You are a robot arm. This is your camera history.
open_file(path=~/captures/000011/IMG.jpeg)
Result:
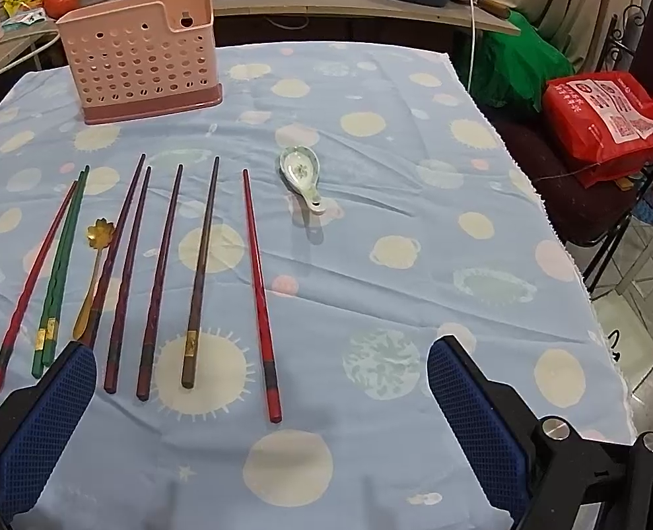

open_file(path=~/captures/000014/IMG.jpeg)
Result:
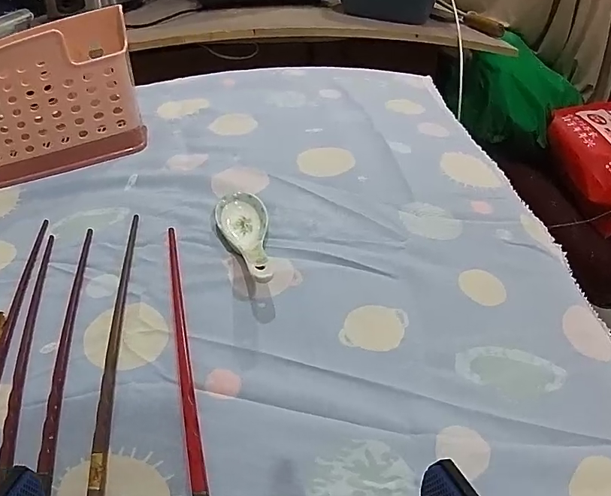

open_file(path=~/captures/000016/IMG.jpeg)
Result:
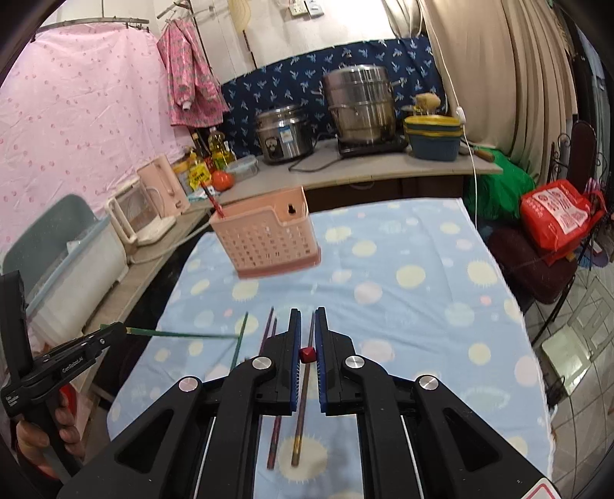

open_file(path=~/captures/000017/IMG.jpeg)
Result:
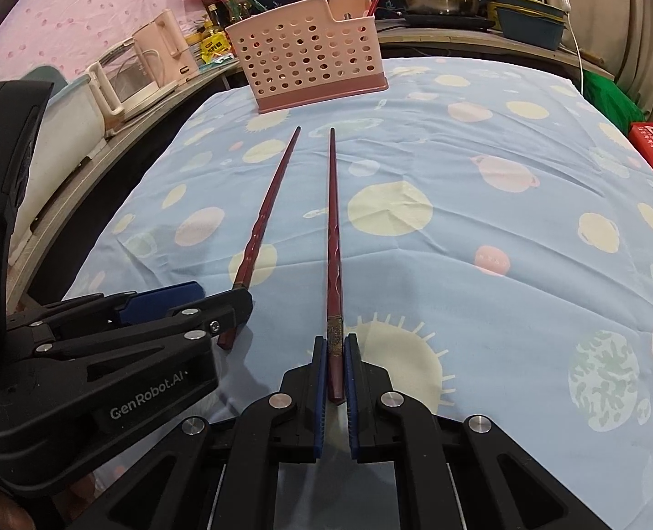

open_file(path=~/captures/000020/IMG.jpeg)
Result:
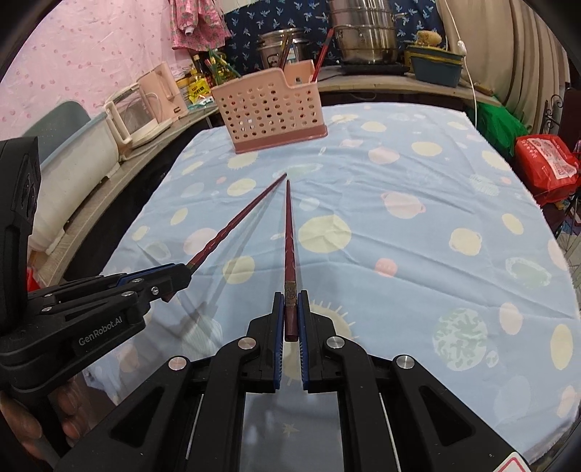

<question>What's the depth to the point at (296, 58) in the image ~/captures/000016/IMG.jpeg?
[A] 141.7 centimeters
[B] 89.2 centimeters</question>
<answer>B</answer>
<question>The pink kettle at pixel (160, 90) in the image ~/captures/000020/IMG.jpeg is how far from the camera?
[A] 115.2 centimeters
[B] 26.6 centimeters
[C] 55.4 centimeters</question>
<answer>C</answer>
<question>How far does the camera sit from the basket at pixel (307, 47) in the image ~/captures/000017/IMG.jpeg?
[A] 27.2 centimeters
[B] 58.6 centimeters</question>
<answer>A</answer>
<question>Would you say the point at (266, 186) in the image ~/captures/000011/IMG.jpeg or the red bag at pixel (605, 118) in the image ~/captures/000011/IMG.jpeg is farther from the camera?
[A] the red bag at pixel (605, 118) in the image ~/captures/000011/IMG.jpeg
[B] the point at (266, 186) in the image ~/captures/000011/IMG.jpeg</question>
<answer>A</answer>
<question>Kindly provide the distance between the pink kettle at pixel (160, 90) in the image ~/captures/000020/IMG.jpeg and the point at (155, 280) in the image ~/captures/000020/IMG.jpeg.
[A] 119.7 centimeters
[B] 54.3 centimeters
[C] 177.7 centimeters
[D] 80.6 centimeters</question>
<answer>D</answer>
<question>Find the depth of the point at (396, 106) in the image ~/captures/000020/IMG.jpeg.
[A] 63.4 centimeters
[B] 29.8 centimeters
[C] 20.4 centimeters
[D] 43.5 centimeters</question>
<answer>D</answer>
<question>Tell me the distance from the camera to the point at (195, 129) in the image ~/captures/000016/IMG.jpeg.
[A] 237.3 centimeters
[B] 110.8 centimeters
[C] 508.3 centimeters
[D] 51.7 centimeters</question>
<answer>B</answer>
